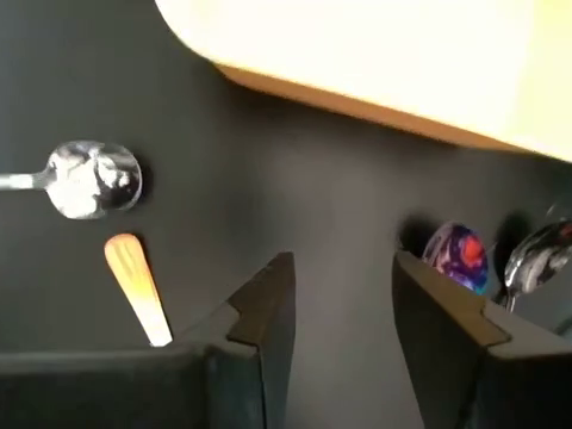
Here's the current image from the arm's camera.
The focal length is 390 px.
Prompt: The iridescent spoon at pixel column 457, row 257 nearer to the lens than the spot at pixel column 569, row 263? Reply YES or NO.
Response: YES

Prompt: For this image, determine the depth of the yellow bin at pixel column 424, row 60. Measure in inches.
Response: 8.5

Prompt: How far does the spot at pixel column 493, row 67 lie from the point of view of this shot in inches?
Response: 8.7

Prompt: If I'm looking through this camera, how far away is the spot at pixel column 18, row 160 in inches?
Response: 8.0

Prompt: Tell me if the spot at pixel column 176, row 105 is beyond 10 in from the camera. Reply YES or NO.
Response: NO

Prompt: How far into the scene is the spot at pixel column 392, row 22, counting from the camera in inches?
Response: 8.4

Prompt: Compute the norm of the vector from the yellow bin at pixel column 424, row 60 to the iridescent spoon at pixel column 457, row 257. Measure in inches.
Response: 4.4

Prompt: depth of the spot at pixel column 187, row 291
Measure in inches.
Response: 8.5

